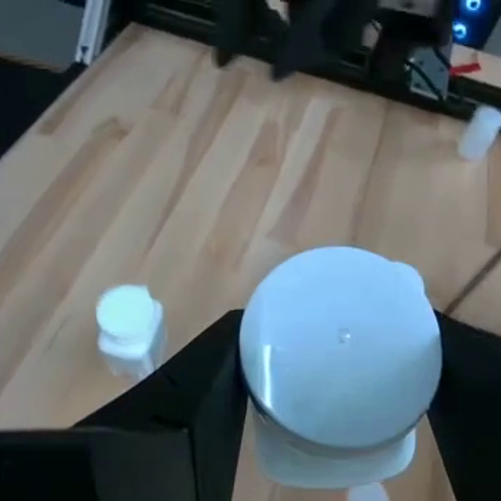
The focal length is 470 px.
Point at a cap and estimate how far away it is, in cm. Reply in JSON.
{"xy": [338, 352], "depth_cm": 9.2}
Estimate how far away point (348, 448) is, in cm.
8.6
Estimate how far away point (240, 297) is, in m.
0.437
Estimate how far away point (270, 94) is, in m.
0.610
